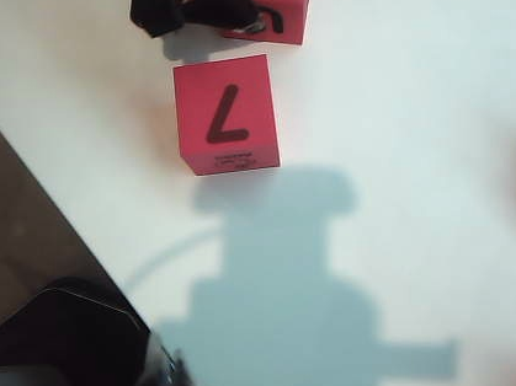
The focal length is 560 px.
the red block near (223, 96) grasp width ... 50 millimetres
